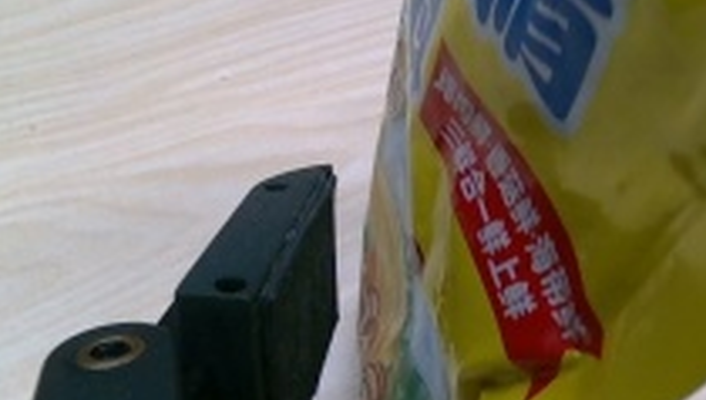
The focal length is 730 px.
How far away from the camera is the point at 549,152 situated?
66 millimetres

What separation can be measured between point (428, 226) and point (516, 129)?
27mm

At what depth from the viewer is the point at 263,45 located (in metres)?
0.293

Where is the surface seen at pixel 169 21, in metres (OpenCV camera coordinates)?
(-0.069, -0.068, 0.298)

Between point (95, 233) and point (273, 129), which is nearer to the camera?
point (95, 233)

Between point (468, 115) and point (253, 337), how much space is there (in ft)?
0.107

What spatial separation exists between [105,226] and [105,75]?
2.81 inches

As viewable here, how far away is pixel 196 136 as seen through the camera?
0.838ft

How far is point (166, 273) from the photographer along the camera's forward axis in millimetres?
215

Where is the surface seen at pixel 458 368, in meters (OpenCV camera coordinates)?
(0.010, 0.016, 0.070)

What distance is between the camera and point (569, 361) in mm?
63

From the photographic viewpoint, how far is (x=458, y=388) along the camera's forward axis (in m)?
0.069

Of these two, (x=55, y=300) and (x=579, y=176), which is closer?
(x=579, y=176)

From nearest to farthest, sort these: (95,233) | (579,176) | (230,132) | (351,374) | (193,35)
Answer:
1. (579,176)
2. (351,374)
3. (95,233)
4. (230,132)
5. (193,35)

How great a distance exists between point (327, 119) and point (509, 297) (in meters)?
0.199

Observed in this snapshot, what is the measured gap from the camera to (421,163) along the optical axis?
9.4cm

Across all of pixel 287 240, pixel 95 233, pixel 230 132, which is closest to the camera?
pixel 287 240

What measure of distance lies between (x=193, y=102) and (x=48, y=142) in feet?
0.155

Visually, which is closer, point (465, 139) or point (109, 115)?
point (465, 139)

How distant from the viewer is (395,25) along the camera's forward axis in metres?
0.310

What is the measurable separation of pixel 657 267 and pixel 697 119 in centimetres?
1.3

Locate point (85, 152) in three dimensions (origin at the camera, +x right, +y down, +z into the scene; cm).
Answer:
(-8.3, -1.4, 24.6)

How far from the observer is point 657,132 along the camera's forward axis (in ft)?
0.167
